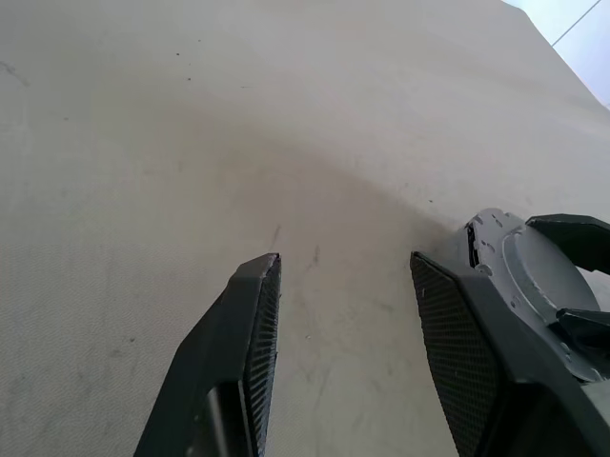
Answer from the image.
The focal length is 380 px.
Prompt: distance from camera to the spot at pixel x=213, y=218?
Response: 18.0 centimeters

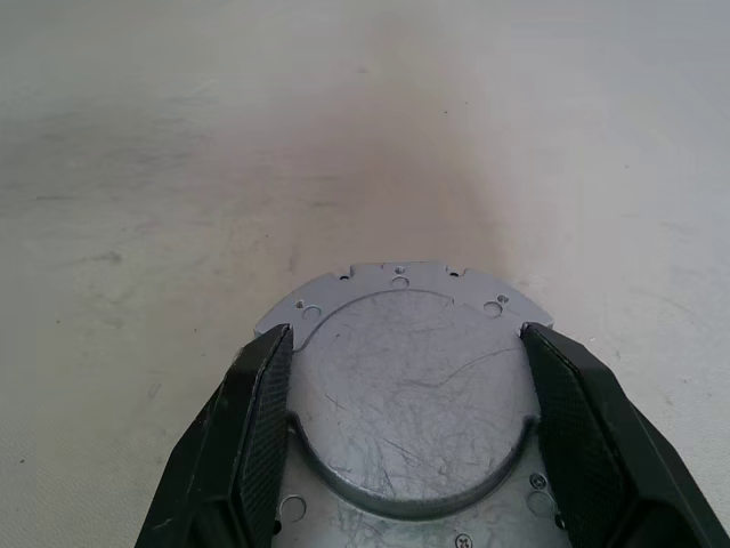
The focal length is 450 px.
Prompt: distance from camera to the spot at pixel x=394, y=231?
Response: 15.8 centimeters

